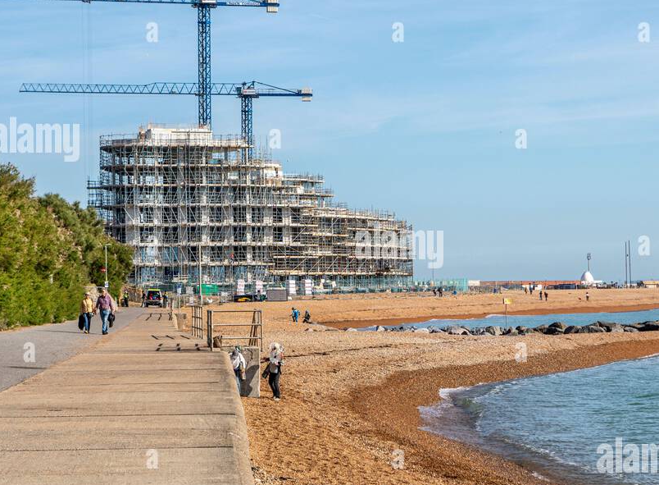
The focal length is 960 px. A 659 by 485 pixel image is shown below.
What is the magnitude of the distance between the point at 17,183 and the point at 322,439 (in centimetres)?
5836

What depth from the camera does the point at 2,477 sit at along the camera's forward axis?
32.3 ft

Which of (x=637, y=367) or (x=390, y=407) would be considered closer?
(x=390, y=407)

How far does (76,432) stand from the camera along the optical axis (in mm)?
12668

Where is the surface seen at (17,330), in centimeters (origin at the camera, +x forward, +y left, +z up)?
(4192, 1330, -378)

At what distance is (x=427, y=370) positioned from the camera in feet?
131

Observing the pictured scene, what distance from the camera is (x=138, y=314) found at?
68438 mm

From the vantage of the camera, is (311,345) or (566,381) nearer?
(566,381)

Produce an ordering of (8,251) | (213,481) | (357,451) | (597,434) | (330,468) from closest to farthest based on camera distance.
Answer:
(213,481), (330,468), (357,451), (597,434), (8,251)

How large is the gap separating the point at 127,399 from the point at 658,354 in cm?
4688

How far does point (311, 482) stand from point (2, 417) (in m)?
4.56

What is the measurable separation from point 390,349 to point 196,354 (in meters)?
22.0

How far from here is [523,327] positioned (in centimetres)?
7516

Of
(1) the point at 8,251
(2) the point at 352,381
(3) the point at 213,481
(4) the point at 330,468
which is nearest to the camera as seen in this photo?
(3) the point at 213,481

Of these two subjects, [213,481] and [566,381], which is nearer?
[213,481]

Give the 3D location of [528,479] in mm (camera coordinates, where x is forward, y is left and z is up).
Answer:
(17826, -3774, -4505)

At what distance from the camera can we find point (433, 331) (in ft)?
235

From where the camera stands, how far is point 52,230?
200ft

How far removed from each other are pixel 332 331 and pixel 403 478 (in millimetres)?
47430

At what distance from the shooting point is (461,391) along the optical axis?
35492 millimetres

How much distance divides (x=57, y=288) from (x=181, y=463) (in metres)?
45.7

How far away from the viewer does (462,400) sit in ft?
106

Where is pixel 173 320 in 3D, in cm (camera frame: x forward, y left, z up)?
(5148, 827, -416)
